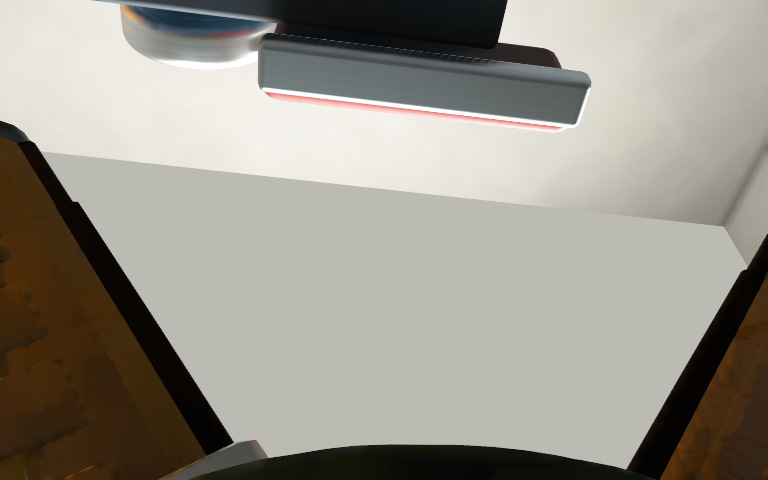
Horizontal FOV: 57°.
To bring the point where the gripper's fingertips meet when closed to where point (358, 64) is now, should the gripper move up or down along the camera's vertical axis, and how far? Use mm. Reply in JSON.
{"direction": "up", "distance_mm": 36}

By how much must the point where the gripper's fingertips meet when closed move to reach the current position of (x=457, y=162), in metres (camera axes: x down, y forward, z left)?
(-0.288, 2.517, -0.269)

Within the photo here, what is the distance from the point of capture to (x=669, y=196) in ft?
8.919

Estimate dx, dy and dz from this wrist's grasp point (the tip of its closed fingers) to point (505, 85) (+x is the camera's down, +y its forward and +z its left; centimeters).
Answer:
(-3.3, 2.9, -2.2)

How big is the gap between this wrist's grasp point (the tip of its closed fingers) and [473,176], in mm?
2587

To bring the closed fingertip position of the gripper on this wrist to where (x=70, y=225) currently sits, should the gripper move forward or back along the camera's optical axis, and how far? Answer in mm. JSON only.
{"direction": "back", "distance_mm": 29}

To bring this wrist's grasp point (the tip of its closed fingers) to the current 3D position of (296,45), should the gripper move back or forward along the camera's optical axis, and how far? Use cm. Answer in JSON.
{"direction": "forward", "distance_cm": 2.5}

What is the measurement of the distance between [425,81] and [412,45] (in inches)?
0.84

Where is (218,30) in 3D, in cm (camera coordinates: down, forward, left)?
(-5.5, 18.7, 4.4)

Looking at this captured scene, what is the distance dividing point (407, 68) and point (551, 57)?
44mm

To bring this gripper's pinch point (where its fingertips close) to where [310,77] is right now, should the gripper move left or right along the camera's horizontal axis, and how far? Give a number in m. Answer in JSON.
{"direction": "left", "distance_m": 0.019}

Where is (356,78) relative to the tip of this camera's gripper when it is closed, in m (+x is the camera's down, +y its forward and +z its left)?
(-0.034, 0.029, 0.009)

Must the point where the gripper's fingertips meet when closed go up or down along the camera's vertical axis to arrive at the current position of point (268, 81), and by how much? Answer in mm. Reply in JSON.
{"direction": "up", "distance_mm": 33}

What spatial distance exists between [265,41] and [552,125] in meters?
0.063

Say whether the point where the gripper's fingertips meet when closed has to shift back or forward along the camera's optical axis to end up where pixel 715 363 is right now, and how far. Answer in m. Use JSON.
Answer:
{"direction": "back", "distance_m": 0.035}

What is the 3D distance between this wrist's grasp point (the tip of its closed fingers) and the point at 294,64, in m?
0.050

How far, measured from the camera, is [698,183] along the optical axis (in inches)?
105.51

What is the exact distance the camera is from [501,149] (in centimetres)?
259.8

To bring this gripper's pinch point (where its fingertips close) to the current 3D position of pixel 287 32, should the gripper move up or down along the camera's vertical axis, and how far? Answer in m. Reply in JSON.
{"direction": "up", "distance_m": 0.048}

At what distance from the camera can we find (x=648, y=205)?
274.6 cm
